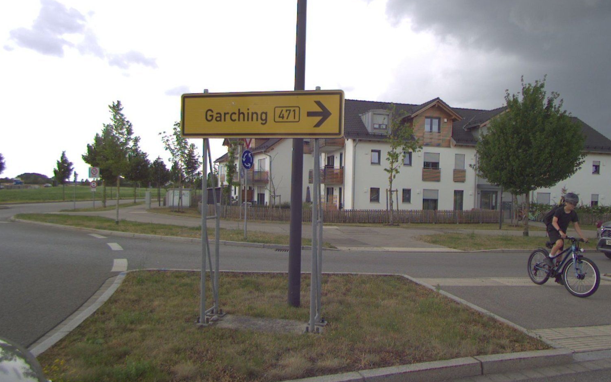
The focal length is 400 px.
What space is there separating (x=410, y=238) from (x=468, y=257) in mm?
4725

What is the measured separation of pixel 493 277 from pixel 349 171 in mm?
24657

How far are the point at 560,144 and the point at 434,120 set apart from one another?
17.4 meters

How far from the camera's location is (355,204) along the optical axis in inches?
1246

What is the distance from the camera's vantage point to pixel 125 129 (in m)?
18.0

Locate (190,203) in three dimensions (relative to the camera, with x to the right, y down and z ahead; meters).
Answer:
(-10.68, 1.16, 37.55)

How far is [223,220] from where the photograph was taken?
20.6 metres

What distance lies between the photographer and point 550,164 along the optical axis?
16.8m

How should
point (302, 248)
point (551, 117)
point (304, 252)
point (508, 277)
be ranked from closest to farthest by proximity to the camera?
point (508, 277)
point (304, 252)
point (302, 248)
point (551, 117)

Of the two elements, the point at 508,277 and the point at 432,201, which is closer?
the point at 508,277

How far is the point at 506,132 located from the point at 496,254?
8.60 metres

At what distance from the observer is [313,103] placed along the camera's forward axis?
400 centimetres

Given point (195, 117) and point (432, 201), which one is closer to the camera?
point (195, 117)

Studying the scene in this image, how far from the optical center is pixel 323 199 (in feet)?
109

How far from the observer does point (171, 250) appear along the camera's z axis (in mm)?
9682

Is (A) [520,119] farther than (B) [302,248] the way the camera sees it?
Yes

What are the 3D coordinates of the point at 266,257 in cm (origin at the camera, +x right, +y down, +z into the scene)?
(-89, 146, 917)

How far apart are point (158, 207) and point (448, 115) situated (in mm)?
24216

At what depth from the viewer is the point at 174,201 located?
36.4 metres

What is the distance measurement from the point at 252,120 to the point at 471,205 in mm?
32786

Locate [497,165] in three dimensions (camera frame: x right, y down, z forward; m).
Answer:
(8.65, -1.13, 18.13)

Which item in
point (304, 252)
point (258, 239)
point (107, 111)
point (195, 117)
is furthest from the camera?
point (107, 111)

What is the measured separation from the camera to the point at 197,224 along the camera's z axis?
17903 mm
